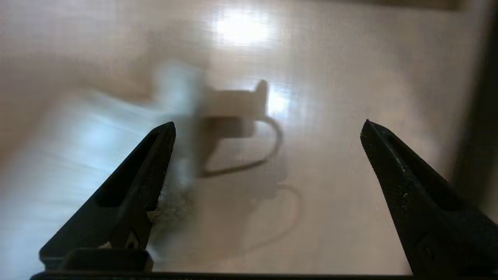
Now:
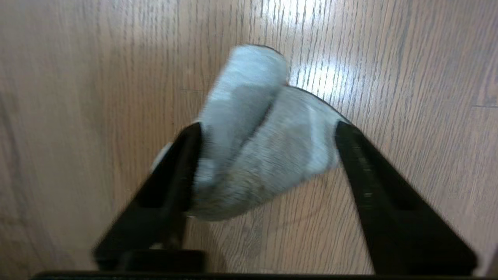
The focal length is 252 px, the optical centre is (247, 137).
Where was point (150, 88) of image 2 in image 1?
[11, 153]
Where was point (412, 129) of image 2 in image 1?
[311, 182]
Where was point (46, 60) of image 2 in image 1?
out of view
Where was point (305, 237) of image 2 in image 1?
out of view
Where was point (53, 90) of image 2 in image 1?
out of view
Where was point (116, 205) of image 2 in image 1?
out of view
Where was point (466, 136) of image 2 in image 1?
[362, 185]
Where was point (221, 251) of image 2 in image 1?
out of view
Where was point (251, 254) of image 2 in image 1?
out of view
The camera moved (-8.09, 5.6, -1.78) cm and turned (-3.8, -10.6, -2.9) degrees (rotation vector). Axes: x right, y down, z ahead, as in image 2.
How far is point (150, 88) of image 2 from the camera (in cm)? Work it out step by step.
Same point in image 1: (11, 153)
Lens distortion: small
Corrected for the turn = (11, 153) rotated by (3.8, 10.6, 2.9) degrees = (86, 126)
Shift in x = 86 - 150 = -64 px
Pixels from centre = 86 - 247 = -161 px
Depth = (focal length * move right - pixels from centre * move ahead) / shift = (252 * (-8.09) - (-161) * (-1.78)) / (-64) = (-2038.68 - 286.58) / (-64) = -2325.26 / (-64) = 36.3 cm
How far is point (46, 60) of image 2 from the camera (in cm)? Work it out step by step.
Same point in image 1: out of view, so can't triangulate
Depth ~ 35.9 cm
